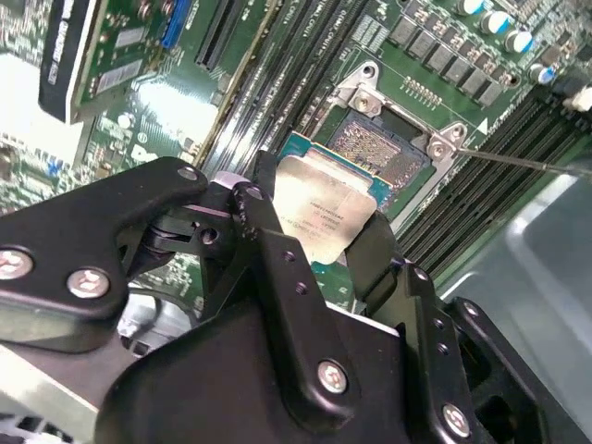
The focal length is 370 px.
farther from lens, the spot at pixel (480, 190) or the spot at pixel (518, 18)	The spot at pixel (480, 190).
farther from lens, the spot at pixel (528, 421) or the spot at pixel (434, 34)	The spot at pixel (434, 34).
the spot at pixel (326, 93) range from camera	18 cm.
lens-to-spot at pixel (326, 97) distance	18 cm.
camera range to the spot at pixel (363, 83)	17 cm.
